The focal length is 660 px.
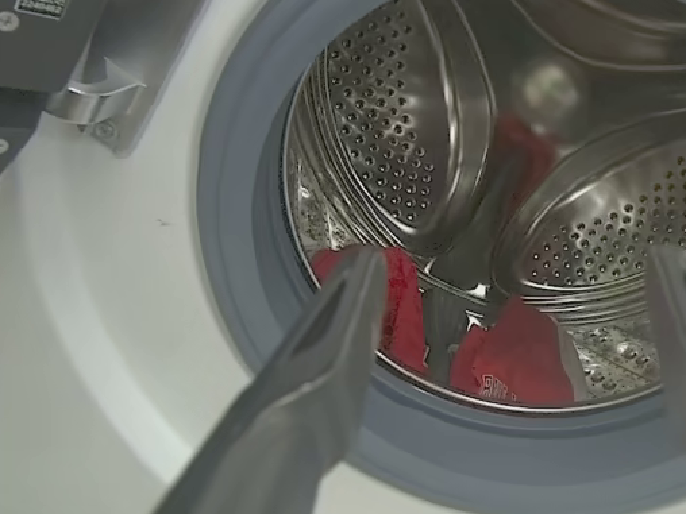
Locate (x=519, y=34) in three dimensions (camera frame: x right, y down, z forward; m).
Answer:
(0.167, -0.219, 0.630)

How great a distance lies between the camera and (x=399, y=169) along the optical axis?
75.6 cm

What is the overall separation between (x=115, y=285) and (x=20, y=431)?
0.12 m

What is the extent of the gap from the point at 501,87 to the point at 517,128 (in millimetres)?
48

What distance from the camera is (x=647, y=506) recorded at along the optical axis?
1.208ft

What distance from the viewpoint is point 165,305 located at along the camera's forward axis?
40.7cm

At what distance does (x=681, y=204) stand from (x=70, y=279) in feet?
1.89

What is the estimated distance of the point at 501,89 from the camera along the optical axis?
665mm

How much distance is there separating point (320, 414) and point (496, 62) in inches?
24.46

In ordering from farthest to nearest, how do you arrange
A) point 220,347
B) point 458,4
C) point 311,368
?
point 458,4 > point 220,347 > point 311,368

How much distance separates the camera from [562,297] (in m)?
0.76

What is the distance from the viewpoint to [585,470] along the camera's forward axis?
0.39 m

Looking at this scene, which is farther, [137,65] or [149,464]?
[149,464]

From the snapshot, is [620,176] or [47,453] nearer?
[47,453]

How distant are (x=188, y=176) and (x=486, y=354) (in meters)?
0.30

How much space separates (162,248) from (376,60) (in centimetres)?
40.3

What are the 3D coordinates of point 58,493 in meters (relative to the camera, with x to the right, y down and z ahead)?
(-0.169, 0.145, 0.473)

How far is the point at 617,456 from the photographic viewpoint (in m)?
0.39

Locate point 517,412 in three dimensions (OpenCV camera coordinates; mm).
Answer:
(122, 112, 468)

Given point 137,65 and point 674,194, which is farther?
point 674,194

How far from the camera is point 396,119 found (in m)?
0.73

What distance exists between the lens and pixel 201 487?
2.99 inches

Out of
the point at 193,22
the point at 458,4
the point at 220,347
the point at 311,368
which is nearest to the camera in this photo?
the point at 311,368
